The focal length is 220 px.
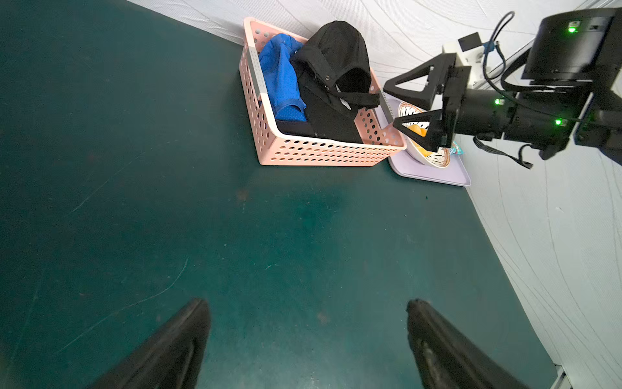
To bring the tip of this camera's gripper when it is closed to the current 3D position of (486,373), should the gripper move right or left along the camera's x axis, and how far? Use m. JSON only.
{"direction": "right", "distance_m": 0.049}

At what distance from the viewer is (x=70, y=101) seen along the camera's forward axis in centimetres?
23.5

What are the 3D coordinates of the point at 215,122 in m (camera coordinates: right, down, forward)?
(-0.133, -0.090, 0.316)

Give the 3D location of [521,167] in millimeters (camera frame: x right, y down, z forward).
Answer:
(599, -55, 609)

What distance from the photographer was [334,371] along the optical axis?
0.263 m

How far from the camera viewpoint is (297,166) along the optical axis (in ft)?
1.182

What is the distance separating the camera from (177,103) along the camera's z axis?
297mm

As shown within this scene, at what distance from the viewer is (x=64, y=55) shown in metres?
0.251

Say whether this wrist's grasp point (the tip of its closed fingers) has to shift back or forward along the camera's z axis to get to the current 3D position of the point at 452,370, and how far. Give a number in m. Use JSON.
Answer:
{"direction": "back", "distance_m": 0.024}

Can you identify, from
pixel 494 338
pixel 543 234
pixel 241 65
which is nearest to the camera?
pixel 241 65

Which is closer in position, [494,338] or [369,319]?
[369,319]

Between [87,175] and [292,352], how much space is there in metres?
0.277

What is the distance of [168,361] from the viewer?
66 mm

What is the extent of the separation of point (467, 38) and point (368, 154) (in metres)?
0.194

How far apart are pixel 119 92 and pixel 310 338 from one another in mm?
364

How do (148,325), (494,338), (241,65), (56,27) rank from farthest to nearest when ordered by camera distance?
(494,338)
(241,65)
(56,27)
(148,325)

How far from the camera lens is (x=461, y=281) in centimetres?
46.8

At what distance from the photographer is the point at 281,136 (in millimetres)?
270

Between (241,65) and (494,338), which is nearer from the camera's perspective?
(241,65)

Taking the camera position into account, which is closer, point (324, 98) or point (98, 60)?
point (98, 60)

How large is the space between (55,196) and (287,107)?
0.868 ft

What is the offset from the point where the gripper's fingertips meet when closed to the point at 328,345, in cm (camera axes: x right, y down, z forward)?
(2.7, 13.3, 17.7)

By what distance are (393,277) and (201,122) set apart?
0.379m

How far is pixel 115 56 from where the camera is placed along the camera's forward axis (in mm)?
281

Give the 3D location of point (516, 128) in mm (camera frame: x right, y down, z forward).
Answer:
(234, -63, 243)

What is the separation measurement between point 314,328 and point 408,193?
1.160 ft

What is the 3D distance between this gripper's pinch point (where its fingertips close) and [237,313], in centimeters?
17.7
